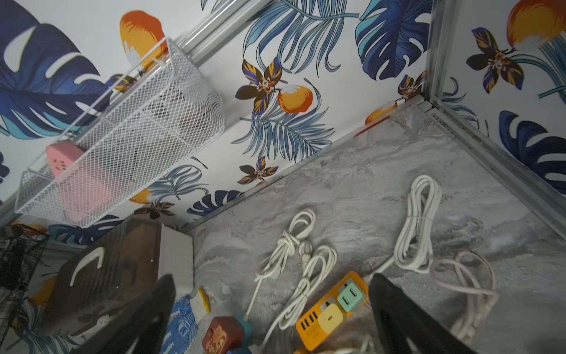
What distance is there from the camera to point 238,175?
61.9 cm

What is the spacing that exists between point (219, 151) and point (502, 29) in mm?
584

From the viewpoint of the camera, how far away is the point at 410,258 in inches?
15.12

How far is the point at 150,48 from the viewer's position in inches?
13.51

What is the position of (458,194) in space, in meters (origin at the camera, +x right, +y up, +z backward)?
(0.363, -0.039, -0.391)

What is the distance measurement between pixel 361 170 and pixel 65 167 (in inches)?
25.67

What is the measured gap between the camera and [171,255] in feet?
1.882

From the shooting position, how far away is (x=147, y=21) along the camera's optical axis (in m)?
0.320

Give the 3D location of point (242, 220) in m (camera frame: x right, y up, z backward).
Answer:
(-0.102, -0.133, -0.611)

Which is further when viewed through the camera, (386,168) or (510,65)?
(386,168)

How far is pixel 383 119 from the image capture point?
0.544 metres

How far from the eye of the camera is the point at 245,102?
459mm

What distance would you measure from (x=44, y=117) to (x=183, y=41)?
31.7cm

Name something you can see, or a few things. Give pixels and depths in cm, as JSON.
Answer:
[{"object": "green plug", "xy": [350, 296], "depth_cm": 36.8}, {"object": "yellow plug", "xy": [330, 318], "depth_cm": 36.7}]

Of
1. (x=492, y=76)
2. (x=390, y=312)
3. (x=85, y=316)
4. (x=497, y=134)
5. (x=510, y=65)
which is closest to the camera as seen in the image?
(x=390, y=312)

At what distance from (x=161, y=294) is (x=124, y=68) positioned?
414mm

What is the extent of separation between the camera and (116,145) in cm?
38.0

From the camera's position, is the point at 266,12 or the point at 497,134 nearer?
the point at 266,12
